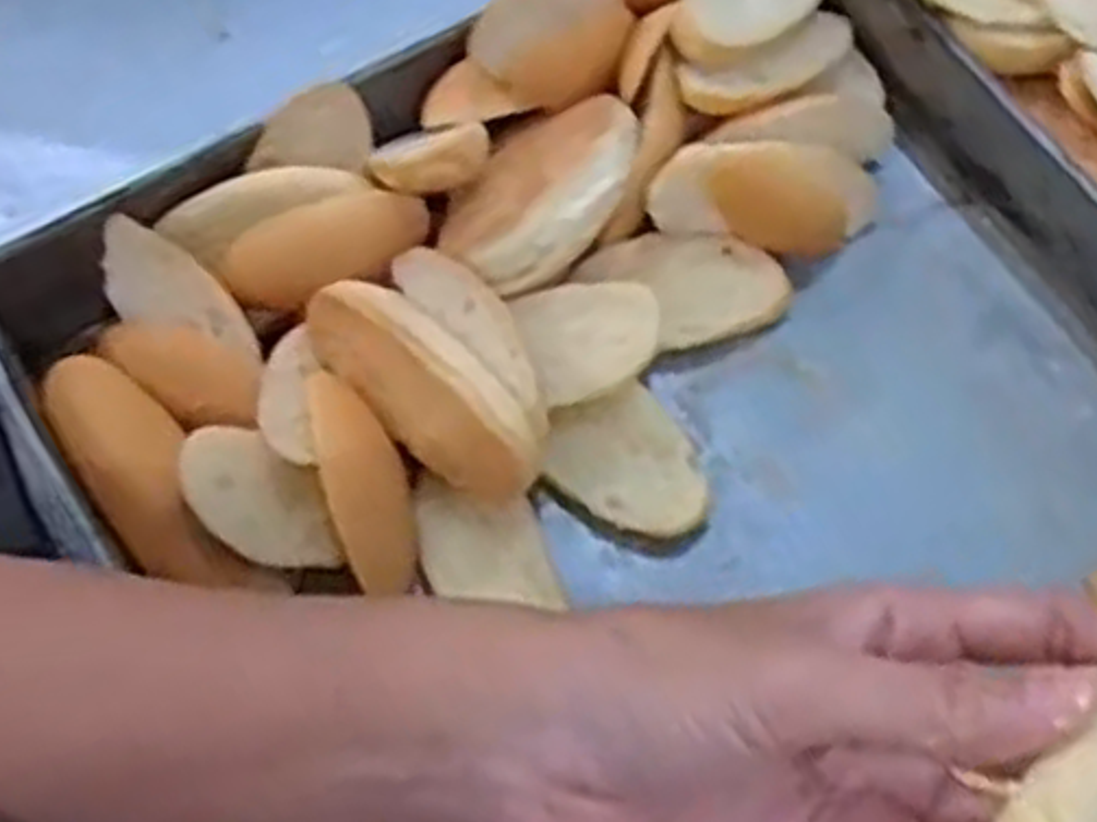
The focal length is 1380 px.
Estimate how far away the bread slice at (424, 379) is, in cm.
47.8
